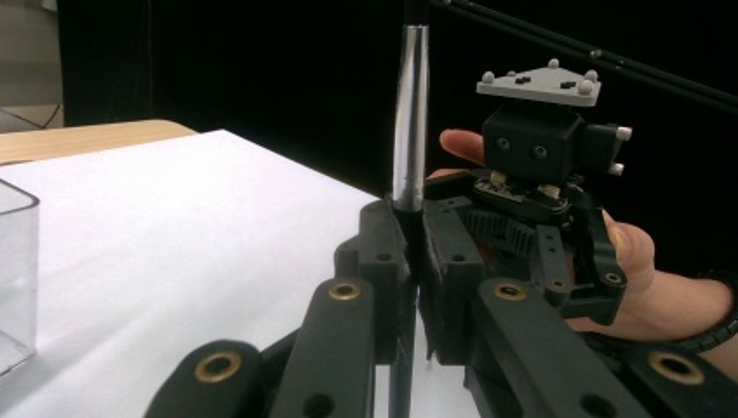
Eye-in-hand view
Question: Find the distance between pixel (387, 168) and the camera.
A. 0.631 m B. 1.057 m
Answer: B

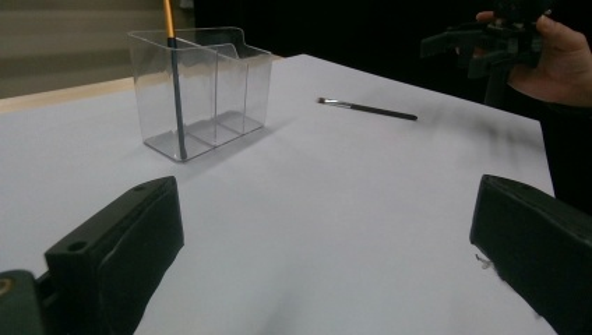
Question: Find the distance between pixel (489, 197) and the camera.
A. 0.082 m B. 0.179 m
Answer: A

